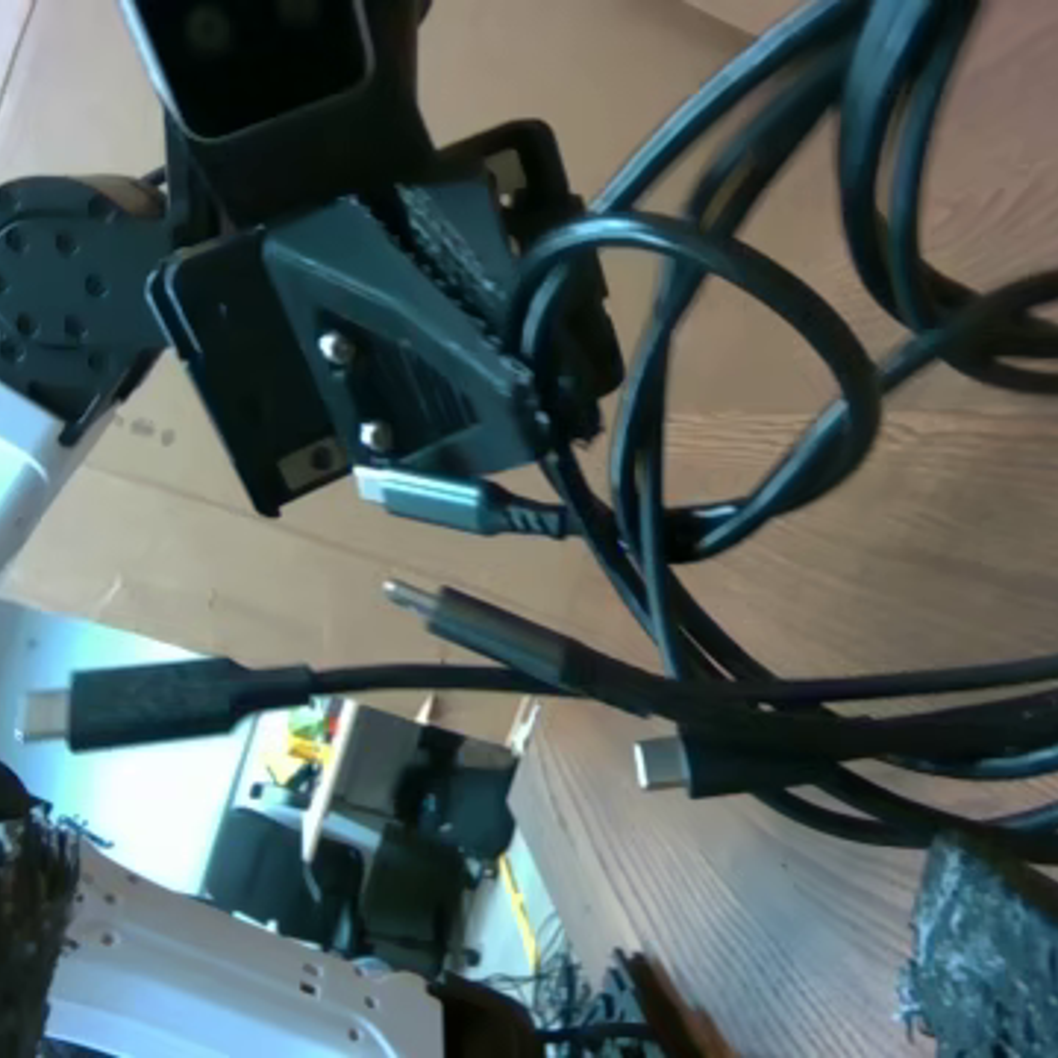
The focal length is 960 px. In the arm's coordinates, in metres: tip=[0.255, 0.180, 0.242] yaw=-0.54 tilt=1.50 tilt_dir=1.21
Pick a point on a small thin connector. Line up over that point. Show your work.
Small thin connector: at (474, 509)
Where the gripper would land: right of the image
Error right in the image ≈ -0.018 m
Error up in the image ≈ 0.088 m
Image right, in the arm's axes = (cos(yaw), sin(yaw)) = (cos(-0.54), sin(-0.54)) = (0.858, -0.514)
Image up, in the arm's axes = (-sin(yaw), cos(yaw)) = (0.514, 0.858)
Move = error right × image right + error up × image up = -0.018 × (0.858, -0.514) + 0.088 × (0.514, 0.858) = (0.030, 0.085) m
Goal = tip + move = (0.255, 0.180) + (0.030, 0.085) = (0.285, 0.265) m
Distance to move = √(0.030² + 0.085²) = 0.090 m
Lined up to begin with (within 0.02 m)? 0.090 ≥ 0.02, so no
